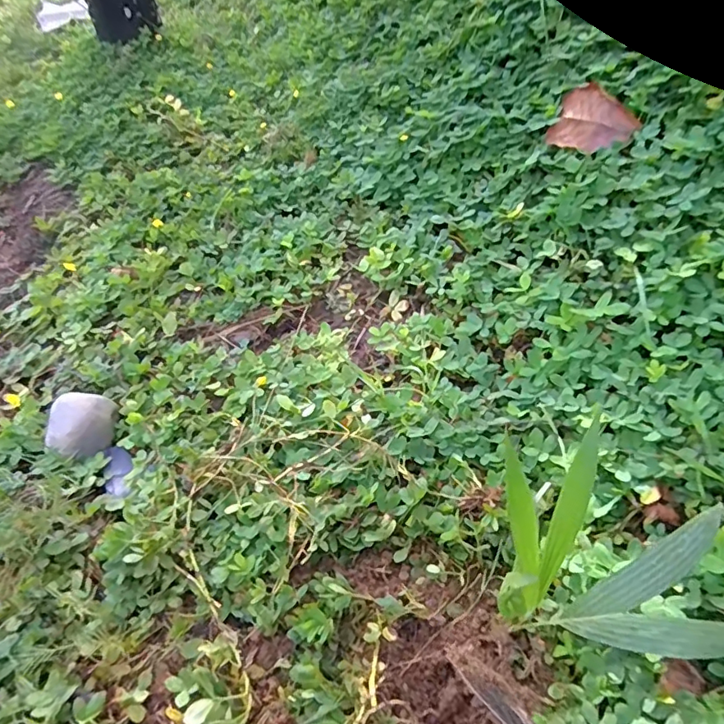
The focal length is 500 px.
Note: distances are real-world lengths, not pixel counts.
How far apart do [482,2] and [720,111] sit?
0.565 m

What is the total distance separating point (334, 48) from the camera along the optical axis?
4.219 feet

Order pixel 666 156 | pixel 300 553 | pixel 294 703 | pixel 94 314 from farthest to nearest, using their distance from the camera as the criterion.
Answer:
pixel 94 314, pixel 666 156, pixel 300 553, pixel 294 703

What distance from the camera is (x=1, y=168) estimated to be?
1.217m

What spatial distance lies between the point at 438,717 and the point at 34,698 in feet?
1.243

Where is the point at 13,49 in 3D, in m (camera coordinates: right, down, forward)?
(-1.241, -1.112, 1.789)

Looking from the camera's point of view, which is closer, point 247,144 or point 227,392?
point 227,392

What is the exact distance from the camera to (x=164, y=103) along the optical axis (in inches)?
50.98

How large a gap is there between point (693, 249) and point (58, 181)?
1.253 metres

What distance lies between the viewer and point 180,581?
0.534 meters

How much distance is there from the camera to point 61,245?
98.6 cm

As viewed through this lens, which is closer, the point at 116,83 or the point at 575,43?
the point at 575,43

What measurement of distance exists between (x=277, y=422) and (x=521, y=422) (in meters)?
0.301

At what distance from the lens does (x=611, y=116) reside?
744mm

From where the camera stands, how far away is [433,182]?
91.0 centimetres

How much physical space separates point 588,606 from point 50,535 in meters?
0.558

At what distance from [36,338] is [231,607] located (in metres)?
0.574

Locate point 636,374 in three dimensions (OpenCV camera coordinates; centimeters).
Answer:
(31.3, 1.4, 57.2)

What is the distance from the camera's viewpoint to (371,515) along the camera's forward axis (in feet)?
1.808

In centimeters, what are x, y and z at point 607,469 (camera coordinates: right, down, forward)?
(26.0, 11.5, 53.4)

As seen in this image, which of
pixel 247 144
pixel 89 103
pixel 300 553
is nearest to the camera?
pixel 300 553

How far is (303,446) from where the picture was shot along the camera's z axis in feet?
1.973

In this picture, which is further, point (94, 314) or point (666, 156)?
point (94, 314)
